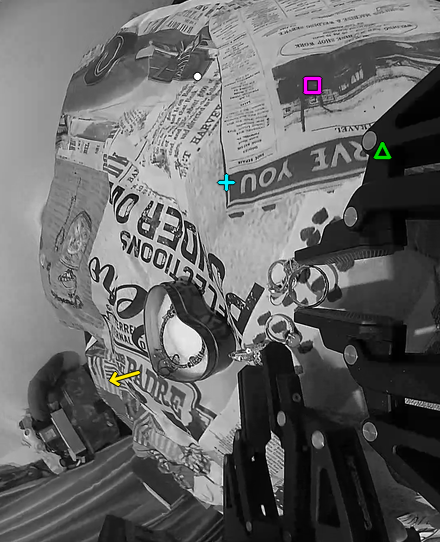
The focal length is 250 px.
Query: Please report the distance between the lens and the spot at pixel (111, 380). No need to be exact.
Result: 92 centimetres
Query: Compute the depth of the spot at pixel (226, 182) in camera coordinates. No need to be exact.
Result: 19 centimetres
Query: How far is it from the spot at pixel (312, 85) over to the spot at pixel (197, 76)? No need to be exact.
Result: 15 centimetres
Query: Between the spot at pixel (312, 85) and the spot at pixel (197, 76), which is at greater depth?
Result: the spot at pixel (197, 76)
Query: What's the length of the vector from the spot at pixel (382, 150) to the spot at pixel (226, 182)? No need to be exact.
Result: 14 centimetres
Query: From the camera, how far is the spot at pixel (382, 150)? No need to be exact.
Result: 6 centimetres
